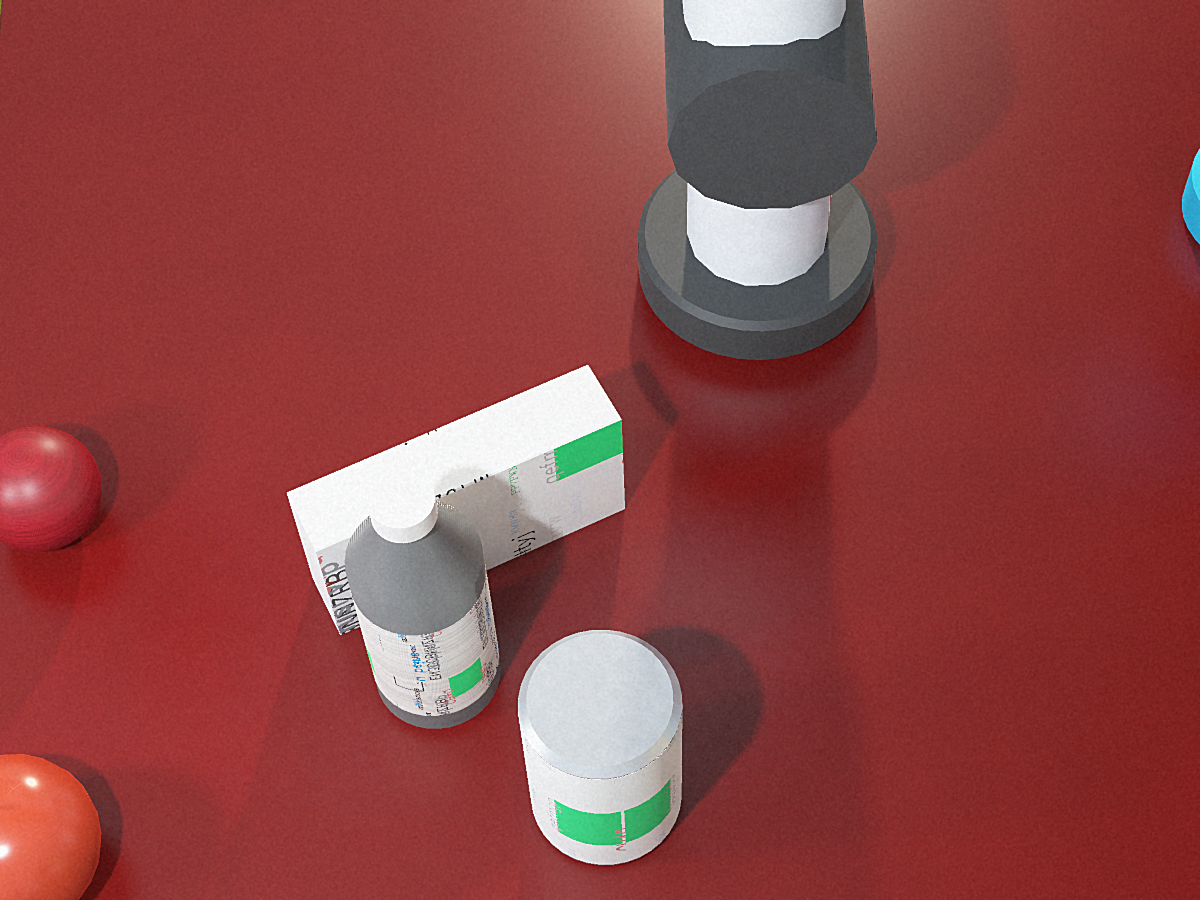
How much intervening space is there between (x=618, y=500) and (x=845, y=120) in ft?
0.773

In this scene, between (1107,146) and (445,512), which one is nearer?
(445,512)

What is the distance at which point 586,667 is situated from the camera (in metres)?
0.907

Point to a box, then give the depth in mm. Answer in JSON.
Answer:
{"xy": [486, 472], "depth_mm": 993}

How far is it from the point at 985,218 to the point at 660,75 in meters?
0.225

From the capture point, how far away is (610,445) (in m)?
1.023

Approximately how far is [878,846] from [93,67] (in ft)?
2.290

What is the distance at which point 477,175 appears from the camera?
3.982 ft

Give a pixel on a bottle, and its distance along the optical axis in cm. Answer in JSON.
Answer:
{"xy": [423, 604], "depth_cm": 91.3}

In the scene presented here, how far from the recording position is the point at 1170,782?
38.82 inches

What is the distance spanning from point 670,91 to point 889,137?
26.1 centimetres

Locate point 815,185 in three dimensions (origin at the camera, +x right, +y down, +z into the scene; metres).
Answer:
(0.110, -0.135, 1.021)

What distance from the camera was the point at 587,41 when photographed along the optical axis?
1.272m

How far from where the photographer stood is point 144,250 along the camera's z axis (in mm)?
1190

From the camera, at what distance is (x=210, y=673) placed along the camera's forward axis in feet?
3.395

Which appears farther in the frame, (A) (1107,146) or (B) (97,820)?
(A) (1107,146)

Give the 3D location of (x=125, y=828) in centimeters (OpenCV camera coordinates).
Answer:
(-23.4, 18.7, 98.9)

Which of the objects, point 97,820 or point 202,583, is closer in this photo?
point 97,820

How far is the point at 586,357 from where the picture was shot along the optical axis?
1.137 meters
